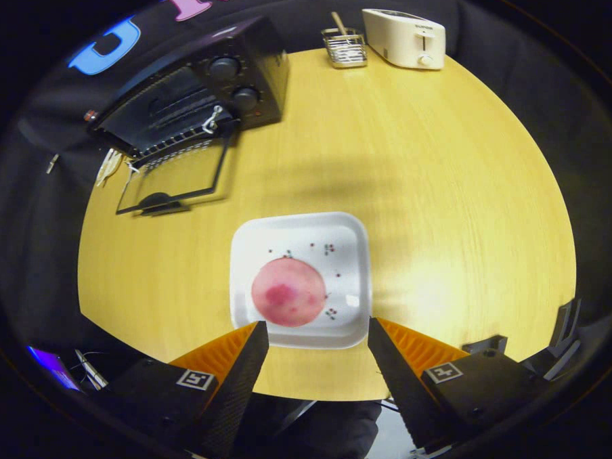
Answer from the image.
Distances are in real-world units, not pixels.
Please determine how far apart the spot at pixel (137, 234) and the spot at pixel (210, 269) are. 8 inches
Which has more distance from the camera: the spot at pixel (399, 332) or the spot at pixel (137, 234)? the spot at pixel (137, 234)
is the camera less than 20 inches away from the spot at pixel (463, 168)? yes
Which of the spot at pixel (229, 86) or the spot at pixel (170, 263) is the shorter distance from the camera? the spot at pixel (229, 86)
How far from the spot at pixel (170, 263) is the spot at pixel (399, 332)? 13 inches
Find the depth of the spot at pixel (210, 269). 11 inches
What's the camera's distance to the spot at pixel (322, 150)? 11 inches
